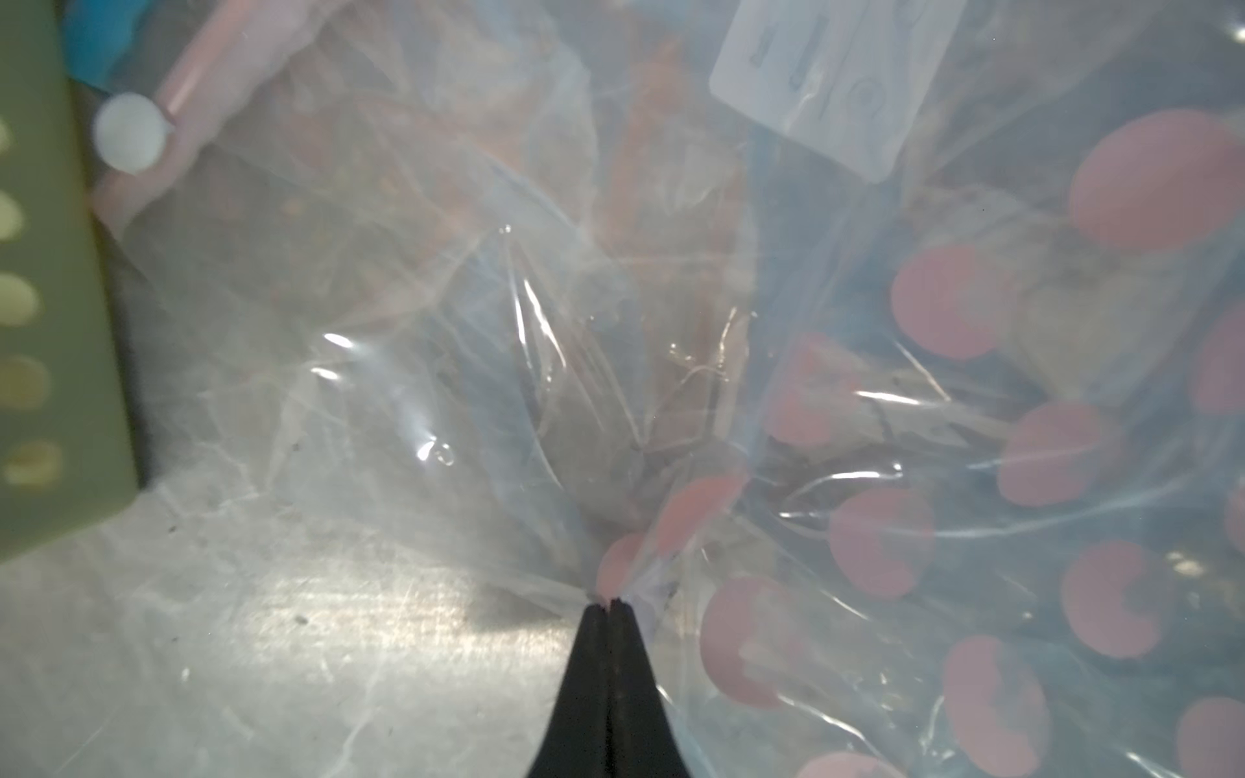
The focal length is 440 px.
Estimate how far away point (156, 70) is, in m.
0.100
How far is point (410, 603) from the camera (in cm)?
11.5
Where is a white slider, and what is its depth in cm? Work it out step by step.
Location: (130, 142)
Opposite edges: (111, 167), (146, 97)
Size in pixels = √((146 - 111)² + (167 - 97)²) = 78 px
Real size ≈ 1.7 cm
Distance = focal length · real size / size in pixels = 440 · 1.7 / 78 = 9.6 cm
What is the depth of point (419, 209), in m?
0.107
